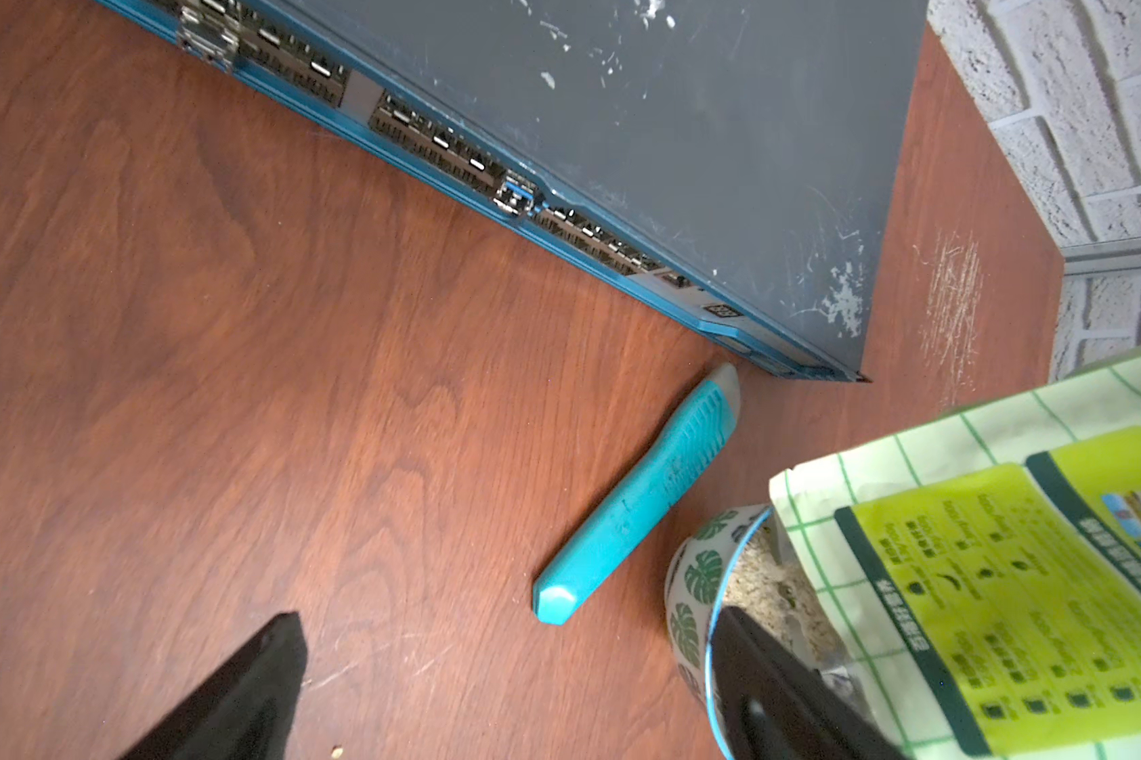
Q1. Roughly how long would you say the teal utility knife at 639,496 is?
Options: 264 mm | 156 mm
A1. 156 mm

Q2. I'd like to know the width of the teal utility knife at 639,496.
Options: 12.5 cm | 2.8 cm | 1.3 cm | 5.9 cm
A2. 2.8 cm

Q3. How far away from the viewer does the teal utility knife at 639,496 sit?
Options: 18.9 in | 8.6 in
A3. 8.6 in

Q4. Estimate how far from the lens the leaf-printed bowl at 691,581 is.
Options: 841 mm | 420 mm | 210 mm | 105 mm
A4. 210 mm

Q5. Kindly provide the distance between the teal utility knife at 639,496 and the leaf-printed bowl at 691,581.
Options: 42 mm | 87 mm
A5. 42 mm

